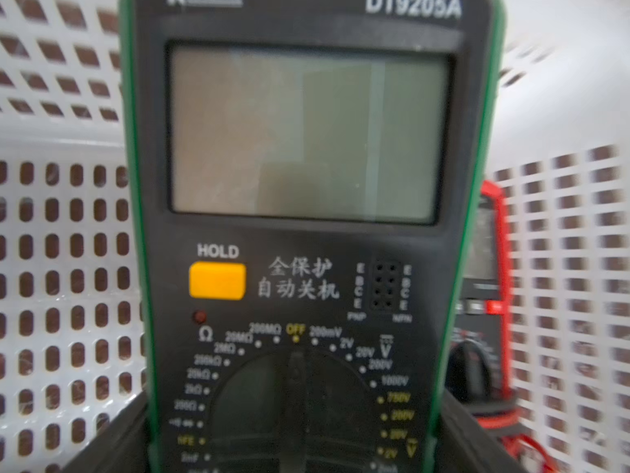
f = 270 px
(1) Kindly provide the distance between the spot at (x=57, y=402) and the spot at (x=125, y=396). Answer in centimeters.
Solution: 2.7cm
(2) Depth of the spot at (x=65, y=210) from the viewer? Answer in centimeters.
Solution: 12.0cm
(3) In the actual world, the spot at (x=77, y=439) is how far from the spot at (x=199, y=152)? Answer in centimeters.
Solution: 14.8cm
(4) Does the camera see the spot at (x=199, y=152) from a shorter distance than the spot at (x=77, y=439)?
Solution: Yes
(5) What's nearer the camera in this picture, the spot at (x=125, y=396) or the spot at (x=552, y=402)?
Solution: The spot at (x=125, y=396)
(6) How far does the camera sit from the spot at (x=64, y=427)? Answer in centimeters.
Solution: 11.4cm
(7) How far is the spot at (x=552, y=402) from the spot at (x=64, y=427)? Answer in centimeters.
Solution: 24.8cm
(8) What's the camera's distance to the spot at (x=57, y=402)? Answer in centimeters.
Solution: 11.4cm
